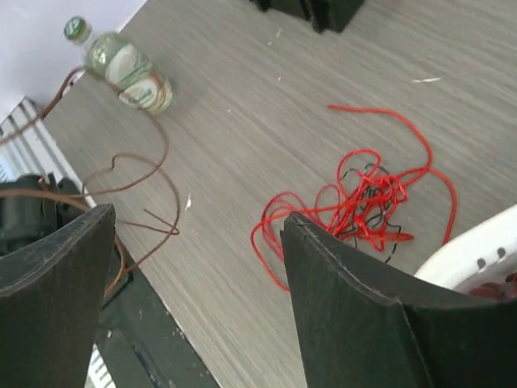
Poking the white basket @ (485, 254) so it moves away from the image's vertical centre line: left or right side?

left

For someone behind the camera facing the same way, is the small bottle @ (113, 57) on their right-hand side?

no

